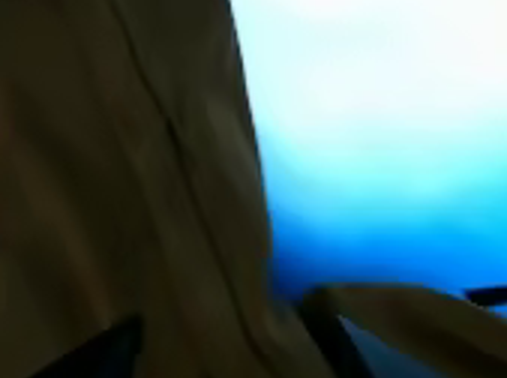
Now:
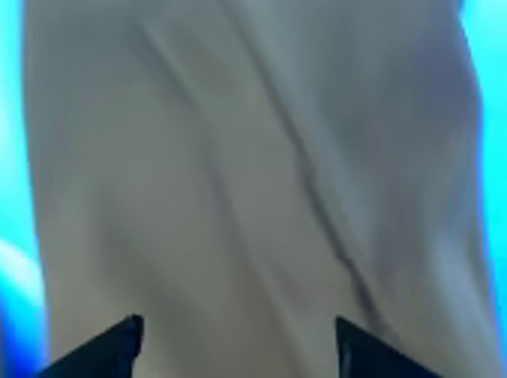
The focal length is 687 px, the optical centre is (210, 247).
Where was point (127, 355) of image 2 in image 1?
on the gripper
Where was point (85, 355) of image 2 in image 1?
on the gripper
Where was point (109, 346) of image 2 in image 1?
on the gripper
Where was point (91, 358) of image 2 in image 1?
on the gripper
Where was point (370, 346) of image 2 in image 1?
on the gripper
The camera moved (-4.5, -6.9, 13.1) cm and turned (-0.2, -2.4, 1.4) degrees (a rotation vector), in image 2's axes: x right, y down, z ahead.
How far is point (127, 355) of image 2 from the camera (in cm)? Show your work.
In image 1: it moves with the camera, so can't triangulate
Depth ≈ 14.8 cm
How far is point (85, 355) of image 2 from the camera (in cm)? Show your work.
In image 1: it moves with the camera, so can't triangulate
Depth ≈ 13.9 cm
